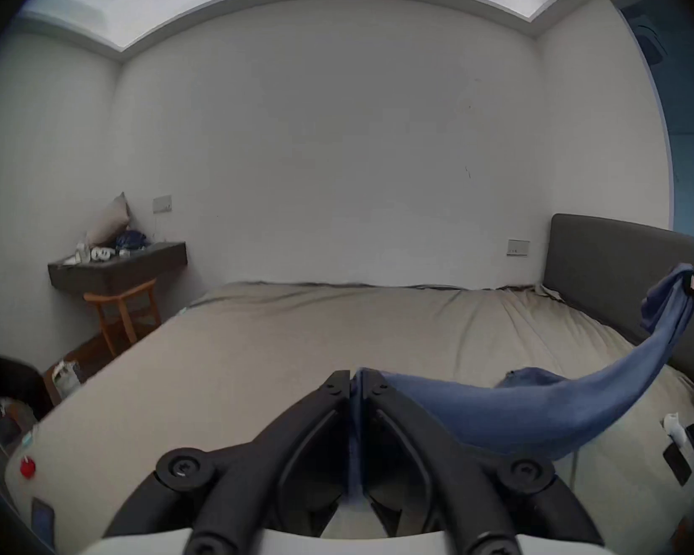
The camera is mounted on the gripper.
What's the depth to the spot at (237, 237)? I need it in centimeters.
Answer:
Somewhere near 123.1 centimeters.
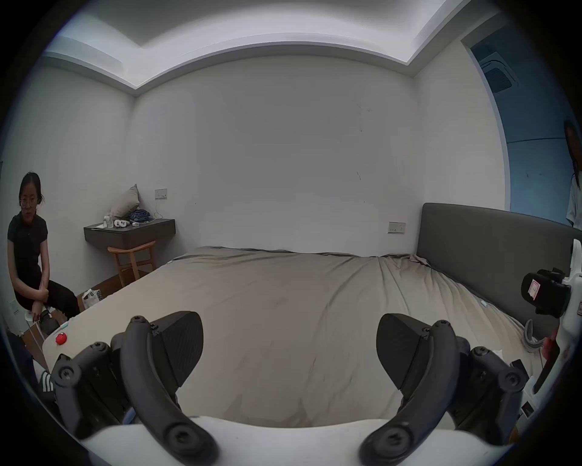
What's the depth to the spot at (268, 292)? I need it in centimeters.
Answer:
Somewhere near 77.6 centimeters.
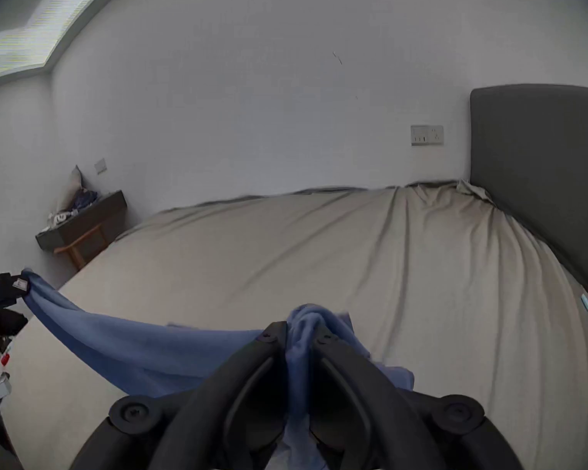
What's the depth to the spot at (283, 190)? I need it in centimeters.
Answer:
Somewhere near 114.6 centimeters.
